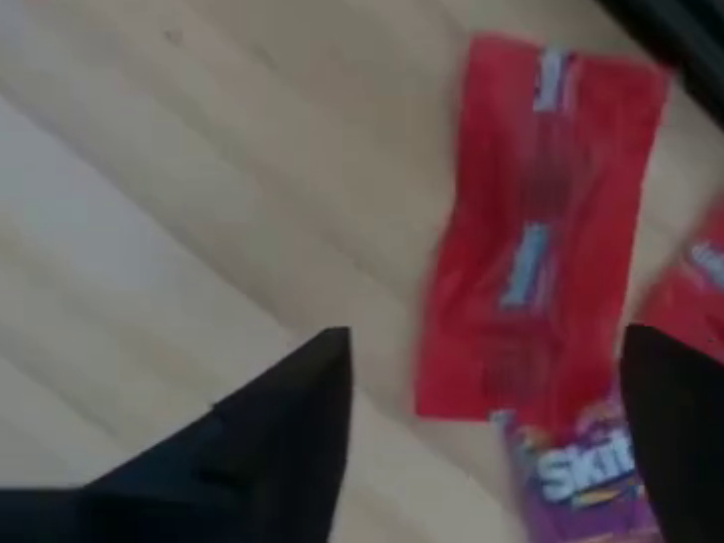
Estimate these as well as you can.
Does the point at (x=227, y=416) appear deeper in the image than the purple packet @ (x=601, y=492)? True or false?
false
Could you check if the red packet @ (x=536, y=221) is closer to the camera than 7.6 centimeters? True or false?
false
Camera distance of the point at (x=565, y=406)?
19.2 centimeters
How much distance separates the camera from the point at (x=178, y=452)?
6.8 centimeters
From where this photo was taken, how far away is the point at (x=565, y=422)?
19.3 centimeters
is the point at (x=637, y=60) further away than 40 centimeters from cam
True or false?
false
